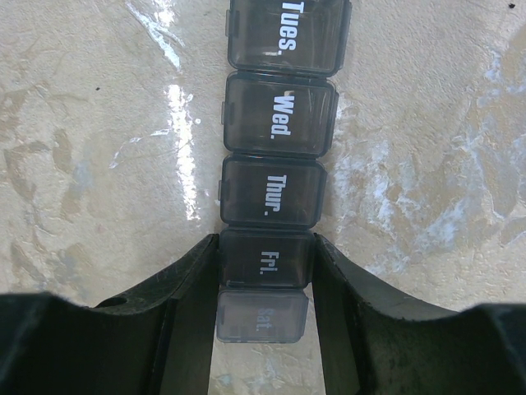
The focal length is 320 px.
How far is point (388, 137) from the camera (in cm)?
14.0
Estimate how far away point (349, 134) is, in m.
0.139
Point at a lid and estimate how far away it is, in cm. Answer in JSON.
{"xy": [276, 114], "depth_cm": 11.4}
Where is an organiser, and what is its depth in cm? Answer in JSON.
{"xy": [265, 192], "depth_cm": 12.2}
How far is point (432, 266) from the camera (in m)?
0.160
